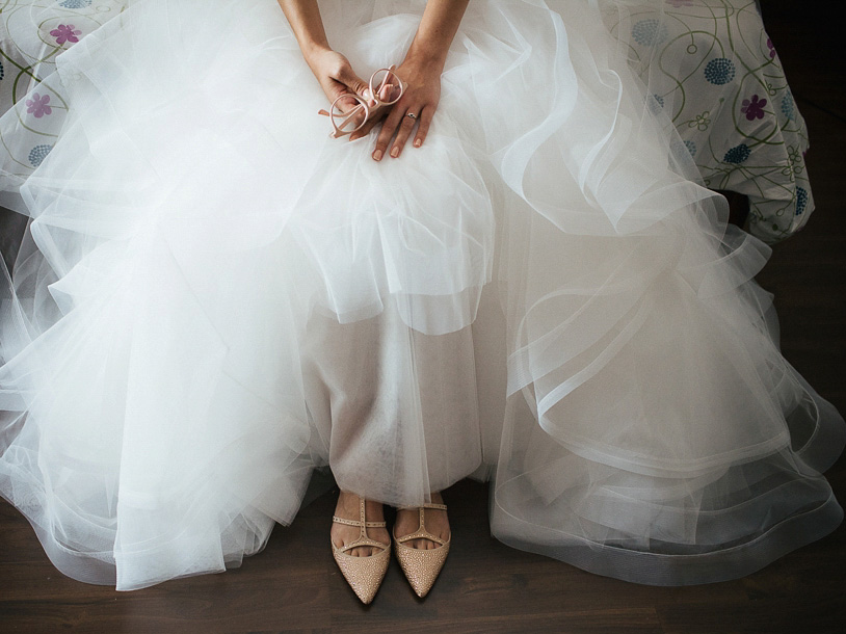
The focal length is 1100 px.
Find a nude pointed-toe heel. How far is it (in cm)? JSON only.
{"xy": [362, 565], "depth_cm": 176.6}
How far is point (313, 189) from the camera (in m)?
1.591
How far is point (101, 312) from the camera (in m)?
1.711
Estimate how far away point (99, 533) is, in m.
1.753
